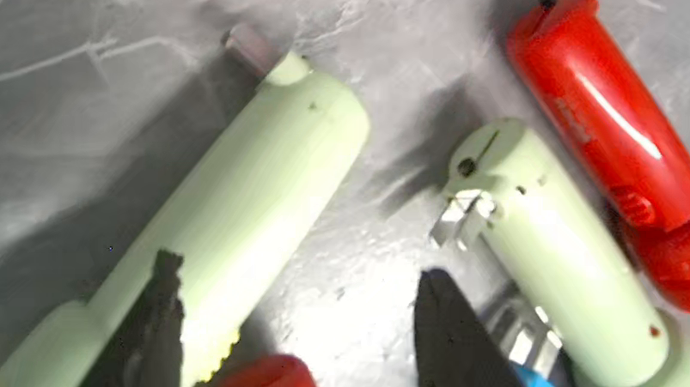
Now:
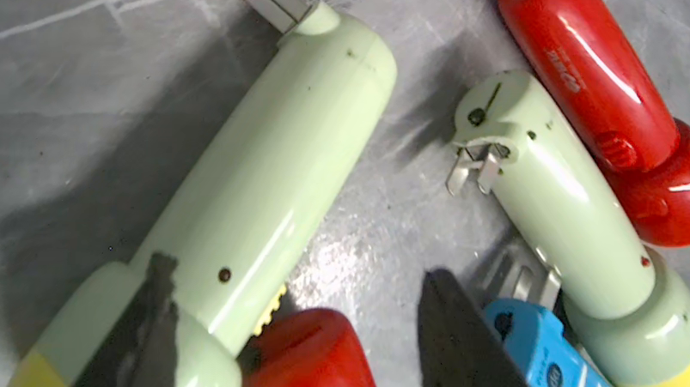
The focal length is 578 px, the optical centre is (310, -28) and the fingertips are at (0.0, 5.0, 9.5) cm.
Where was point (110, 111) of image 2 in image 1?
[88, 152]
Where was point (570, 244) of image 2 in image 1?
[569, 306]
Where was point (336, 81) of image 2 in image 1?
[297, 134]
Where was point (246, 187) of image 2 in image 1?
[197, 237]
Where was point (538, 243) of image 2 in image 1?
[537, 301]
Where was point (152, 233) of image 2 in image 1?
[114, 273]
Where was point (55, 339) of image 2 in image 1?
[17, 367]
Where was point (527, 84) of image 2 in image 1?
[521, 135]
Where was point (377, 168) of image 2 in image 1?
[361, 214]
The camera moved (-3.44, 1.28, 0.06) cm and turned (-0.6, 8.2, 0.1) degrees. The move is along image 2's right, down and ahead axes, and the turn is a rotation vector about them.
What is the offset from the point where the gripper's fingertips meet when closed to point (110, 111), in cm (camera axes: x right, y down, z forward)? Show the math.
Same point in image 1: (88, 152)
Lens distortion: small
Without the rotation = (88, 152) rotated by (0.6, -8.2, -0.1) degrees = (-12, 158)
Disparity in x = -12 - 110 = -122 px
Pixels from centre = -12 - 310 = -322 px
Depth = (focal length · move right - pixels from centre · move ahead) / disparity = (578 · (-3.44) - (-322) · 0.06) / (-122) = (-1988.32 - (-19.32)) / (-122) = -1969 / (-122) = 16.1 cm
Right of the camera ≈ -5.6 cm
Down from the camera ≈ 3.6 cm
From the fingertips = (right, down, depth) - fingertips = (-5.6, 3.6, 16.1) - (0.0, 5.0, 9.5) = (-5.6, -1.4, 6.6) cm
Between the fingers? no
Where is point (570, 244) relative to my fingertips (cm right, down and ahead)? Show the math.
Same point in image 1: (569, 306)
Lens distortion: small
Without the rotation = (569, 306) rotated by (0.6, -8.2, -0.1) degrees = (474, 281)
Disparity in x = 474 - 570 = -96 px
Pixels from centre = 474 - 310 = 164 px
Depth = (focal length · move right - pixels from centre · move ahead) / disparity = (578 · (-3.44) - 164 · 0.06) / (-96) = (-1988.32 - 9.84) / (-96) = -1998.16 / (-96) = 20.8 cm
Right of the camera ≈ 9.4 cm
Down from the camera ≈ 9.2 cm
From the fingertips = (right, down, depth) - fingertips = (9.4, 9.2, 20.8) - (0.0, 5.0, 9.5) = (9.4, 4.2, 11.3) cm
Between the fingers? no
